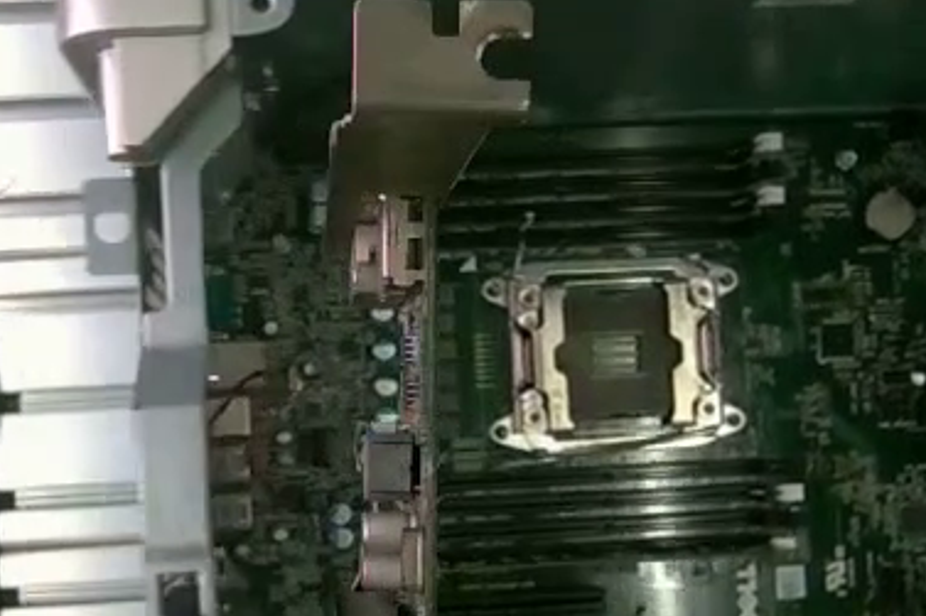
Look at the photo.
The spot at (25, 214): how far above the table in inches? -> 0.0 inches
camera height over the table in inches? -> 15.6 inches
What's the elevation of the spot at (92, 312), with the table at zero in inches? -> 0.0 inches
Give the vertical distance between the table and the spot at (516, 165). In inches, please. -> 0.7 inches
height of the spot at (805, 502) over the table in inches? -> 0.6 inches
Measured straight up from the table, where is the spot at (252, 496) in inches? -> 0.8 inches
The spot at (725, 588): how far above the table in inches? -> 0.6 inches
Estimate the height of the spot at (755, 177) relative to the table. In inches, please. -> 1.0 inches
